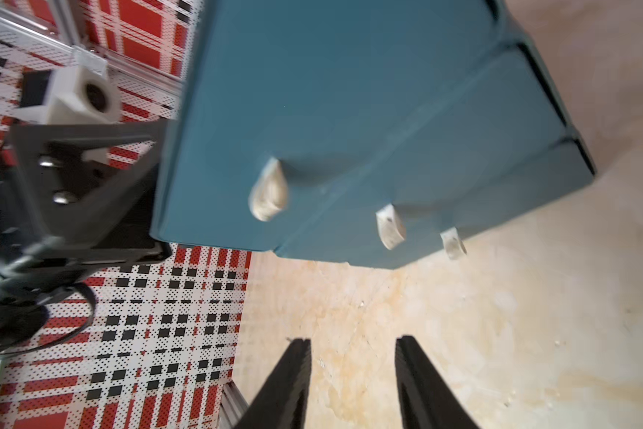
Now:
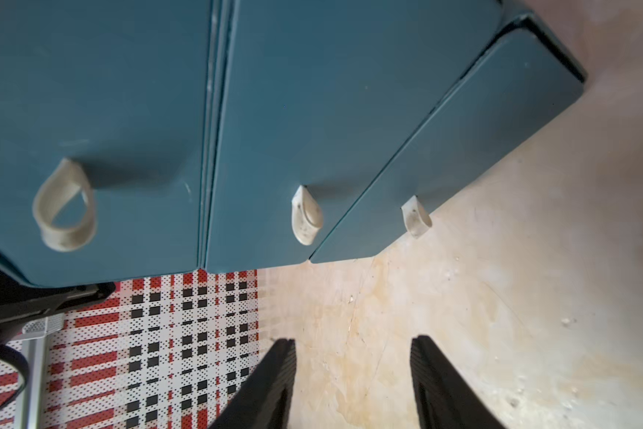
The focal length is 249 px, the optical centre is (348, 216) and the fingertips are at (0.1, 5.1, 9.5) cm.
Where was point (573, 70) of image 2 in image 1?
[585, 157]
